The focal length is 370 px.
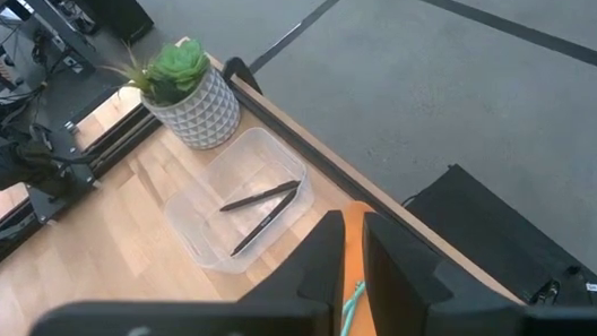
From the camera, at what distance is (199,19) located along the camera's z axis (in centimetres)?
249.7

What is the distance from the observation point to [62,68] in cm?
240.9

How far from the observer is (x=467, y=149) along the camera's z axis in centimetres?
141.3

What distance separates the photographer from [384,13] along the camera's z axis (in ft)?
6.395

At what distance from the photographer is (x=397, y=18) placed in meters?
1.896

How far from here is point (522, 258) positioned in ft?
2.371

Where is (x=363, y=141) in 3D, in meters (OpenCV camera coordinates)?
(0.287, -0.113, 1.593)

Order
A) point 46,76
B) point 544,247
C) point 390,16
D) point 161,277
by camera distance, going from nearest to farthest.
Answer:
point 161,277, point 544,247, point 390,16, point 46,76

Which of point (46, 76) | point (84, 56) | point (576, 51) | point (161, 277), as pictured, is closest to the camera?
point (161, 277)

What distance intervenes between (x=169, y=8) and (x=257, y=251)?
264.2 cm

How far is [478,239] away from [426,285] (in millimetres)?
809

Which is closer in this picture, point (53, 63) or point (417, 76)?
point (417, 76)

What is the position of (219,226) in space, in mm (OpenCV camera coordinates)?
(-127, 96, 600)

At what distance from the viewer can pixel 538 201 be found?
1.228 m

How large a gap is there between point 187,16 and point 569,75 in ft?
7.480

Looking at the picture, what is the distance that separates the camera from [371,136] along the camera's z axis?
159.3cm

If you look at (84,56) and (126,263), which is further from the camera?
(84,56)

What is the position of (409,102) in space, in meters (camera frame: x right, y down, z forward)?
(0.500, -0.293, 1.614)

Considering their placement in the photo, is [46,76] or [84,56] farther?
[46,76]

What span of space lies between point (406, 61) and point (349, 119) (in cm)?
40.6

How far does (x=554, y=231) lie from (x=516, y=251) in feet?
1.939

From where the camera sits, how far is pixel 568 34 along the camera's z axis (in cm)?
151.3

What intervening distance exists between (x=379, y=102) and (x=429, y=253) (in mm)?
1662
